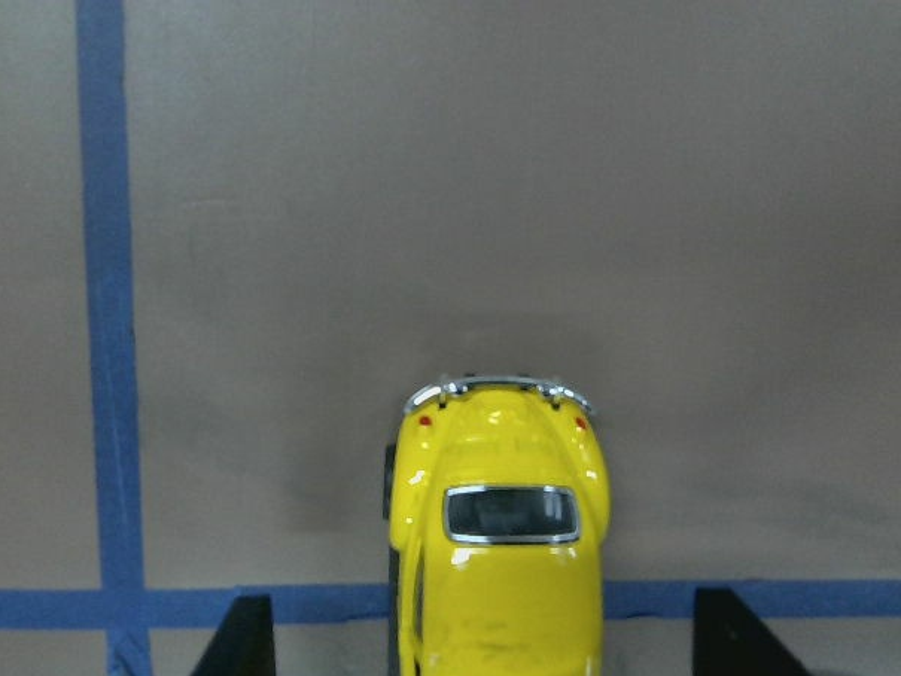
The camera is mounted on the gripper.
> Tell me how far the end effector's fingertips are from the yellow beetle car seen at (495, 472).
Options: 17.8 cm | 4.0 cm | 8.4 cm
4.0 cm
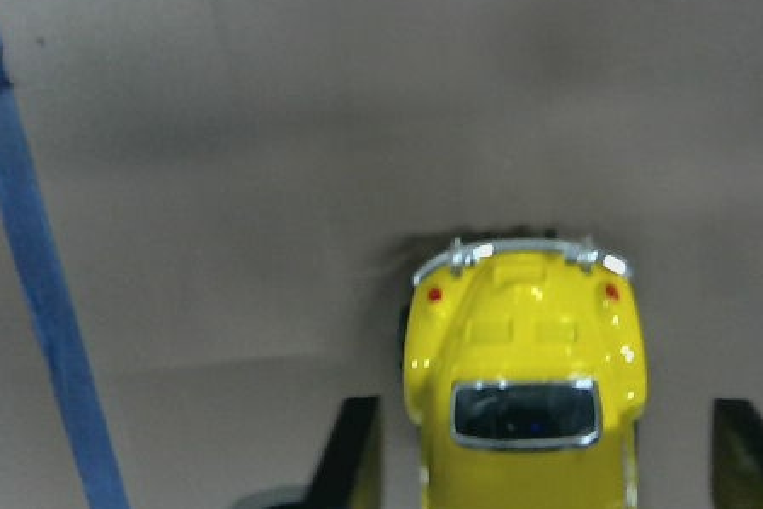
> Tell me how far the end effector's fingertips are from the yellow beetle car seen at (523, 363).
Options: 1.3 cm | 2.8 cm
2.8 cm
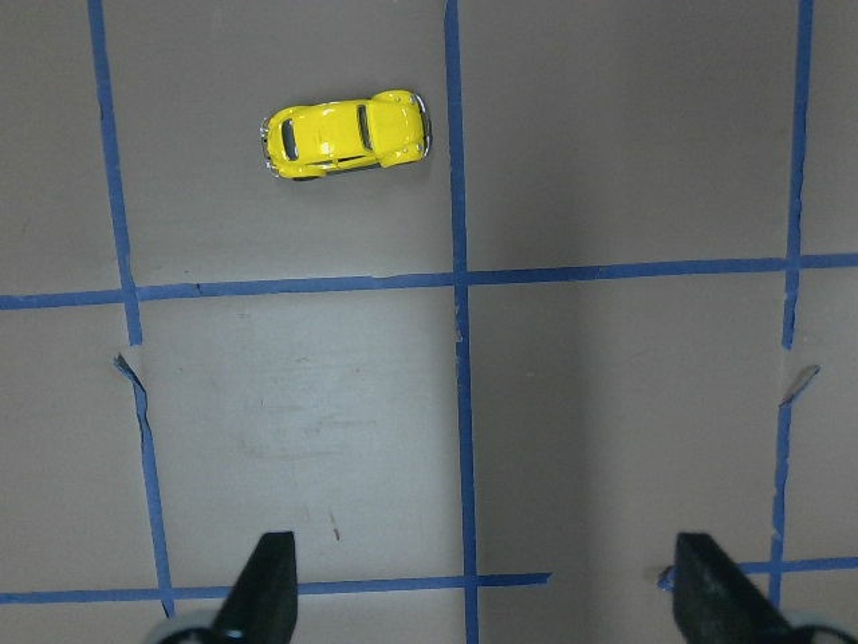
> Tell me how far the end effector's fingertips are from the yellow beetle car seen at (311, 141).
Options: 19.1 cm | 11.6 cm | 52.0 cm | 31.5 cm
31.5 cm
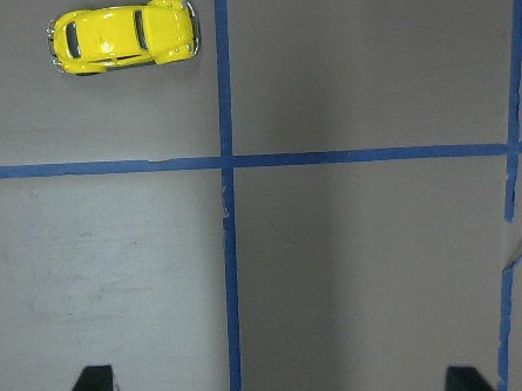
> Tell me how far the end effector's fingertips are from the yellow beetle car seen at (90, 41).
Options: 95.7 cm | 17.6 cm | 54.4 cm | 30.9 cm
30.9 cm
